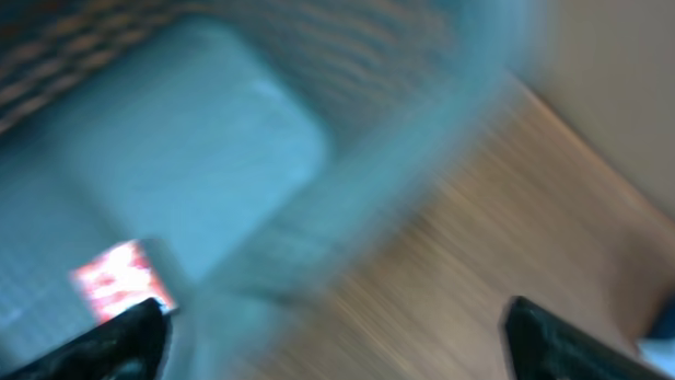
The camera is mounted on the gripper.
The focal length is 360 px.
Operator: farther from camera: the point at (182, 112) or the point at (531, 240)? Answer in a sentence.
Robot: Between the point at (182, 112) and the point at (531, 240), the more distant from the lens is the point at (531, 240).
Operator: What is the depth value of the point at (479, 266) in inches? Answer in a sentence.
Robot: The camera is separated from the point at (479, 266) by 16.6 inches.
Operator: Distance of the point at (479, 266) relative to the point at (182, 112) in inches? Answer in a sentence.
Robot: The actual distance between the point at (182, 112) and the point at (479, 266) is close to 14.9 inches.
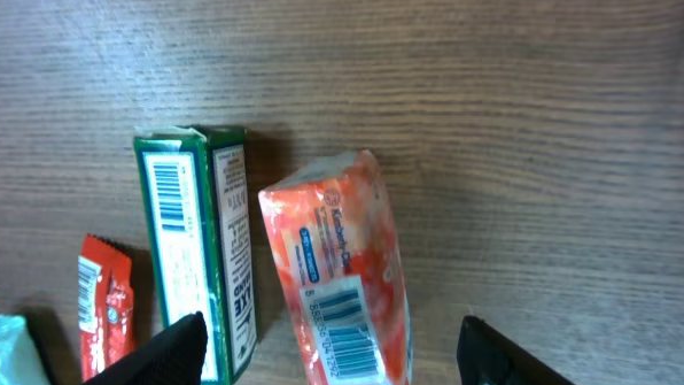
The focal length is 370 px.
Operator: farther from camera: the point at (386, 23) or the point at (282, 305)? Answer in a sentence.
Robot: Between the point at (386, 23) and the point at (282, 305), the more distant from the lens is the point at (282, 305).
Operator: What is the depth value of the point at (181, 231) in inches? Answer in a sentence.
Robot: The camera is separated from the point at (181, 231) by 4.7 inches.
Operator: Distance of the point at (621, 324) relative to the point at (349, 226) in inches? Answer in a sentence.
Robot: The actual distance between the point at (349, 226) and the point at (621, 324) is close to 4.8 inches.
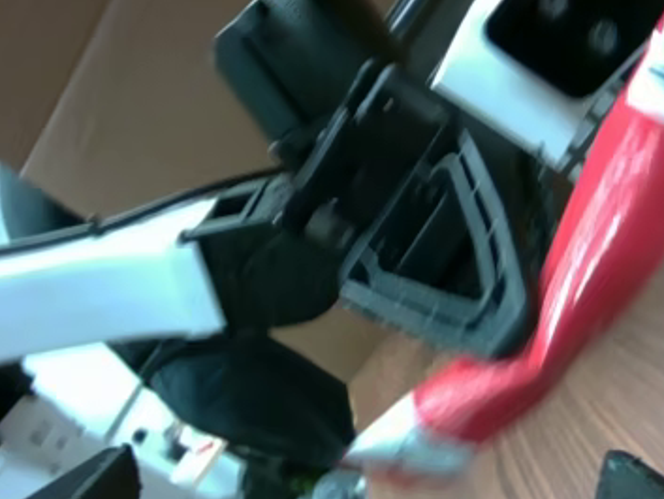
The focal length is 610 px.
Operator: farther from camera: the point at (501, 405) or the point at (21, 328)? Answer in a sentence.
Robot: Between the point at (501, 405) and the point at (21, 328), the more distant from the lens is the point at (21, 328).
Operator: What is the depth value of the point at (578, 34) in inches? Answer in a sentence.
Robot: The camera is separated from the point at (578, 34) by 6.7 inches.
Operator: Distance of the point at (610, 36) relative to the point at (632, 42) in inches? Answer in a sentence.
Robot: The actual distance between the point at (632, 42) and the point at (610, 36) is close to 0.3 inches.
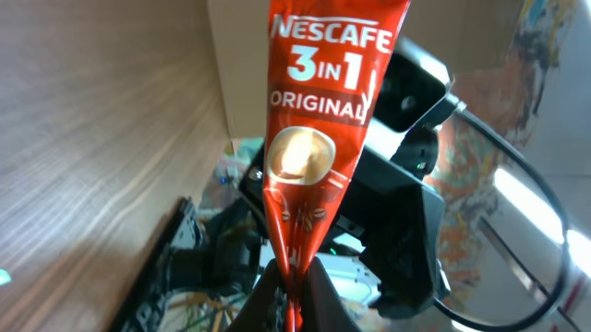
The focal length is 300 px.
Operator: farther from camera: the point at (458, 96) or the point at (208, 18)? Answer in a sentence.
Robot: Between the point at (458, 96) and the point at (208, 18), the more distant from the lens is the point at (458, 96).
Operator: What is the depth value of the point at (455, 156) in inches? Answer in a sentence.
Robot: The camera is separated from the point at (455, 156) by 96.8 inches.
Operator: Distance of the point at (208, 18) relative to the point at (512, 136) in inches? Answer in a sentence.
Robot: The actual distance between the point at (512, 136) and the point at (208, 18) is close to 96.3 inches.
